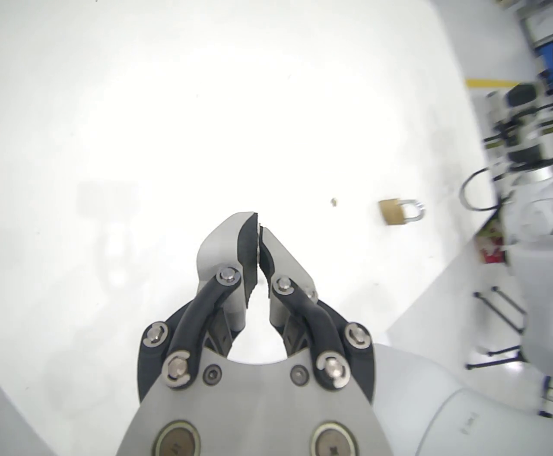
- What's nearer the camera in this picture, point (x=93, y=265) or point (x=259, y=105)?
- Point (x=93, y=265).
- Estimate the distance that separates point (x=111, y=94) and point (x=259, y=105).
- Roughly 0.162 m.
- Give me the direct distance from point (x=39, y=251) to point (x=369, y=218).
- Roughly 0.411 m.
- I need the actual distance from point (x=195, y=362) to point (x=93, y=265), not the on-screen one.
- Roughly 0.188 m.
